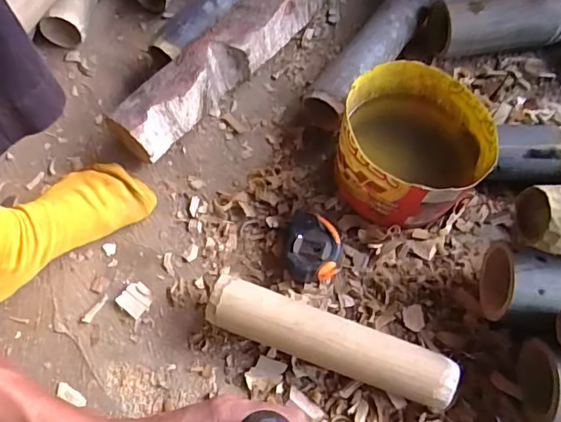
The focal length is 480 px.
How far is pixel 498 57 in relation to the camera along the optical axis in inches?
24.05

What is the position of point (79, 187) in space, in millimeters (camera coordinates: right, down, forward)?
(-216, -25, 518)

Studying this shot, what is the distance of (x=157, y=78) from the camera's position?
52.9 centimetres

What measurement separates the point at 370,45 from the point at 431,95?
9.5 cm

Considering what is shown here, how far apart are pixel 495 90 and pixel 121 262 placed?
0.479 m

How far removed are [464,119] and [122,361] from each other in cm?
43.0

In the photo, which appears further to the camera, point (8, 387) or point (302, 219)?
point (302, 219)

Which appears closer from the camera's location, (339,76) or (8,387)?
(8,387)

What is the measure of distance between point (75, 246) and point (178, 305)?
125 mm

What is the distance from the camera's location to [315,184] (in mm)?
555

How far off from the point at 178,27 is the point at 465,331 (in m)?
0.467

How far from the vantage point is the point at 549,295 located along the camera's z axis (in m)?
0.414

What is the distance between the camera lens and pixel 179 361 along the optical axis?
47.8 cm

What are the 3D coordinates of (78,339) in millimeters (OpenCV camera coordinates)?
(-204, 129, 484)

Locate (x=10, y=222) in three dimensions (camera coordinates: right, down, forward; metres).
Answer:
(-0.251, 0.011, 0.448)

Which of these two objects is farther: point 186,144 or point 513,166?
point 186,144

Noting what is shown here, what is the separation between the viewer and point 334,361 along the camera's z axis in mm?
435

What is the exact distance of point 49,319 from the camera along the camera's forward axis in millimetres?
490

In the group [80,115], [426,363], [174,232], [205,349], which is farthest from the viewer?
[80,115]

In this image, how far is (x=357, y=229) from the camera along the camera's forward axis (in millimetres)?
525

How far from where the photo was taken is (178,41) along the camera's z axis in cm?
57.9

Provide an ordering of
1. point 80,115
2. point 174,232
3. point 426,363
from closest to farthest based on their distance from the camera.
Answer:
1. point 426,363
2. point 174,232
3. point 80,115

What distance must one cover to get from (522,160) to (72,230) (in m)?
0.467
